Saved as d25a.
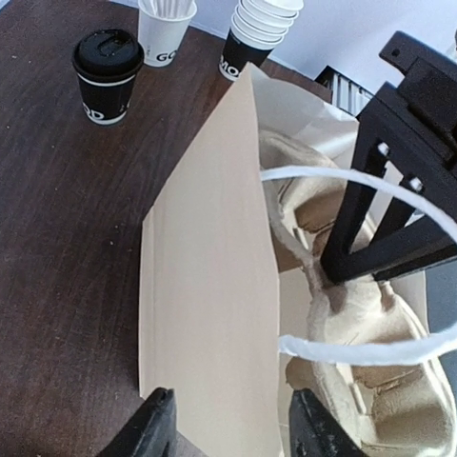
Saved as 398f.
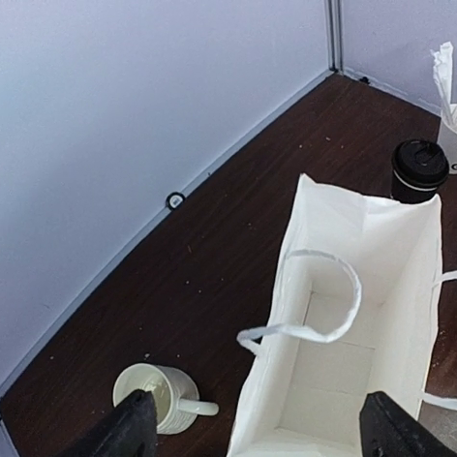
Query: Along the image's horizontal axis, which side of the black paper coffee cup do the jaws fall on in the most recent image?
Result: Left
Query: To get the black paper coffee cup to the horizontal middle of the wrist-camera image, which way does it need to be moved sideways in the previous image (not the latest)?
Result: Right
